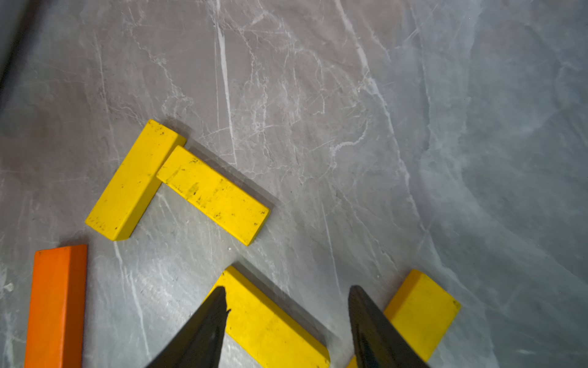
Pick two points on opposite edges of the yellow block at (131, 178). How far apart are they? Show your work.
True size ≈ 3.3 cm
Edges: (117, 170), (154, 193)
Apparent size = √((154 − 117)² + (193 − 170)²) = 44 px
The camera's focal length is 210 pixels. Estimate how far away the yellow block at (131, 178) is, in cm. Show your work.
Distance from the camera = focal length × true size ÷ apparent size = 210 × 3.3 ÷ 44 = 15.8 cm
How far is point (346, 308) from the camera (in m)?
0.15
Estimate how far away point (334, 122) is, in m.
0.18
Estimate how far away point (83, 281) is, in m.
0.16
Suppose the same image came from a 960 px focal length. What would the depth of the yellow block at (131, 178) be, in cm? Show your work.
Distance from the camera = focal length × true size ÷ apparent size = 960 × 3.3 ÷ 44 = 72.0 cm
